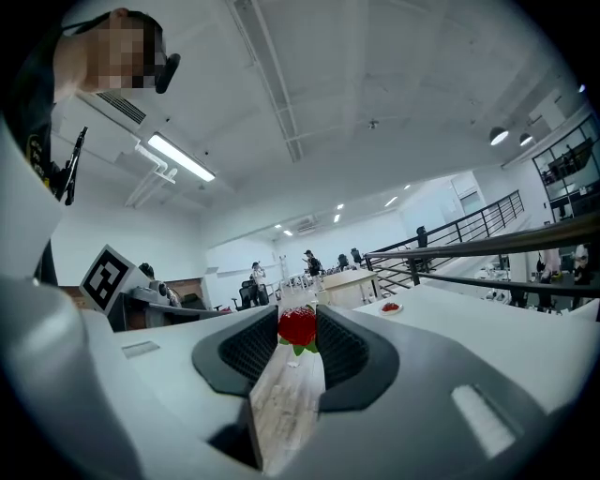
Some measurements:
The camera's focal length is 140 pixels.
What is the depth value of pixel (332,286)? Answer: About 204.4 centimeters.
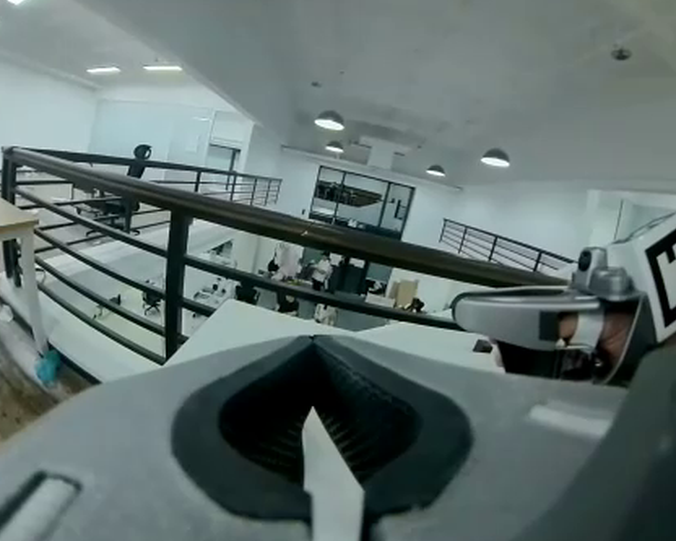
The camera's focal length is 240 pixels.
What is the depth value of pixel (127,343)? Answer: About 93.6 centimeters.
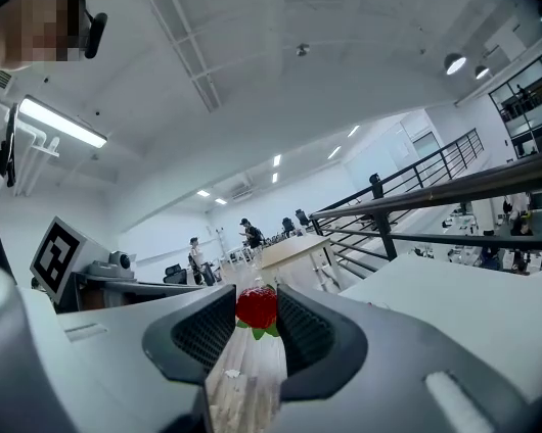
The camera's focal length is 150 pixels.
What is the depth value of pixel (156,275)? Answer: About 313.7 centimeters.
